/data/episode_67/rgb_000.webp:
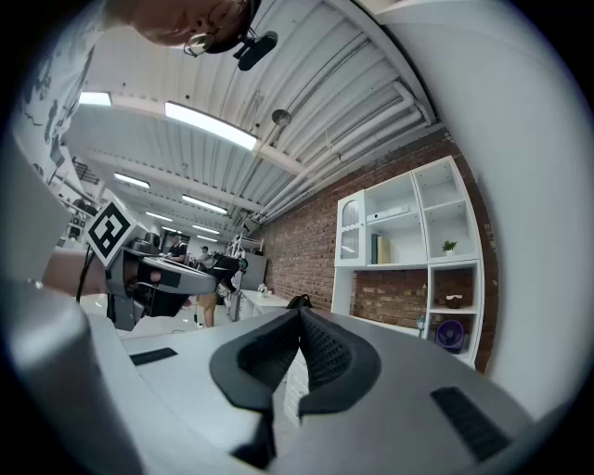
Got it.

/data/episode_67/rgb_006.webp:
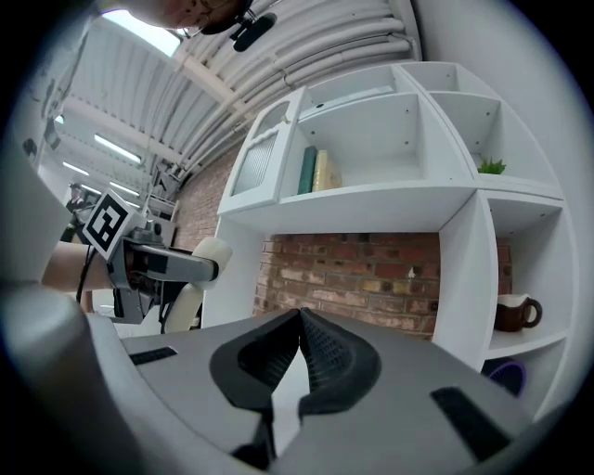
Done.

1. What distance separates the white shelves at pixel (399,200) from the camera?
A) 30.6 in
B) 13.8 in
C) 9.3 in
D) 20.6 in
C)
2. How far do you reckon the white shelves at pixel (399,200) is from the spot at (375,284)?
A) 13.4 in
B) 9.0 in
A)
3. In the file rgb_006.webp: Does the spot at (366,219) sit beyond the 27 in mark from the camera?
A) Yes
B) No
B)
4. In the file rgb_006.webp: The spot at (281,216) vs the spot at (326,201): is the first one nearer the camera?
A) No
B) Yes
A)
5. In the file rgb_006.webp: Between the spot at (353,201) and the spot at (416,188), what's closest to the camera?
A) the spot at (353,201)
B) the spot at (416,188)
B)
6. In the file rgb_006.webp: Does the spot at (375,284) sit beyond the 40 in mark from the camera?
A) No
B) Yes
A)
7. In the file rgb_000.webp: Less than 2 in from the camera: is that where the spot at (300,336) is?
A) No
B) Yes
A)
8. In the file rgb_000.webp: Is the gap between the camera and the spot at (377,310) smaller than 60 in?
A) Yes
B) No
A)
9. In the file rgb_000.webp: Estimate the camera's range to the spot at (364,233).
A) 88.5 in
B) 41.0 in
B)
